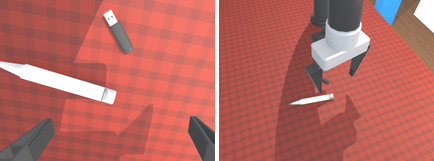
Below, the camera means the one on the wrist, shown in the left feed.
<question>Sideways adjustment for the marker at (58, 81)? Round it.</question>
<answer>left: 0.07 m</answer>
<question>Report the depth value at the plug at (118, 32). Round it.</question>
<answer>around 0.14 m</answer>
<question>Per the end effector's camera, does it need to go up or down to point at the plug at (118, 32)?</question>
<answer>up</answer>
<question>Along the approach vector, what's the offset from the TCP to the marker at (58, 81)? Round it.</question>
<answer>around 0.05 m</answer>
<question>Which one, up or down in the camera frame, makes the tool point straight at the marker at (58, 81)?</question>
<answer>up</answer>
